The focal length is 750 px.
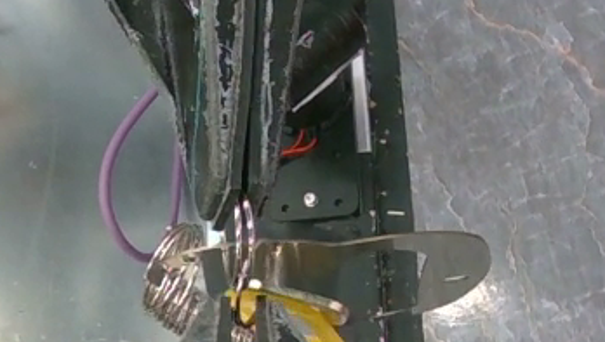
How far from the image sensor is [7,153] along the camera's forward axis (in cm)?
63.7

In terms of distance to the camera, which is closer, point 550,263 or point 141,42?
point 141,42

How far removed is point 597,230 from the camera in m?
0.521

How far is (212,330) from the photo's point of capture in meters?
0.120

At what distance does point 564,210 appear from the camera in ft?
1.741

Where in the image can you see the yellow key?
[305, 316]

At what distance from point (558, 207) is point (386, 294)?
0.133m

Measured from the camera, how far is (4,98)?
661mm

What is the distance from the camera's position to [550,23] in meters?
0.587

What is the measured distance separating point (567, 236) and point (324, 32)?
22.0 centimetres

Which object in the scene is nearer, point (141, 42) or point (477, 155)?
point (141, 42)

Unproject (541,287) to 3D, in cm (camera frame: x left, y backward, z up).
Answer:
(-16.1, -51.4, -7.9)

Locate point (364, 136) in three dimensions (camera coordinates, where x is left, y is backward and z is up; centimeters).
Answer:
(-4.6, -58.1, 2.6)

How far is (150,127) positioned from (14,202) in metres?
0.132

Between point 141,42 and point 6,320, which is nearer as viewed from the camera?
point 141,42

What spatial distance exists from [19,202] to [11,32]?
6.84 inches

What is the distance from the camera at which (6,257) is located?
0.598 metres

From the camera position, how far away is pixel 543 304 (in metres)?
0.509
